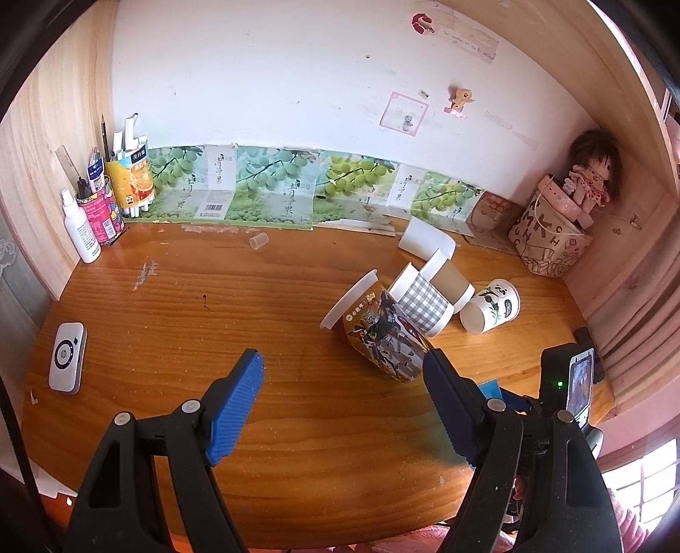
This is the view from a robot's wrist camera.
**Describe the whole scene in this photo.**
A wooden desk stands against a white wall, with green leafy-patterned sheets along its back edge. Several paper cups and a colourful printed container lie on their sides on the desk, with stationery at the back left and a doll in a basket at the back right. Two dark gripper fingers reach in from the bottom of the view.

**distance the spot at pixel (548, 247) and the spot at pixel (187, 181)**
About 31 in

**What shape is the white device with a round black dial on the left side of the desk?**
It is a rectangle with rounded corners.

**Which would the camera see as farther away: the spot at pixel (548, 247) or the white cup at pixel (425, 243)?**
The spot at pixel (548, 247)

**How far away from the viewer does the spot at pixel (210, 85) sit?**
About 11 in

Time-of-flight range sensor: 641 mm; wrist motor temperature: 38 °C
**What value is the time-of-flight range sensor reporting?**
The time-of-flight range sensor reports 641 mm.

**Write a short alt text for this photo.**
A robot gripper faces a wooden desk with paper cups lying on their sides and a doll in the corner.

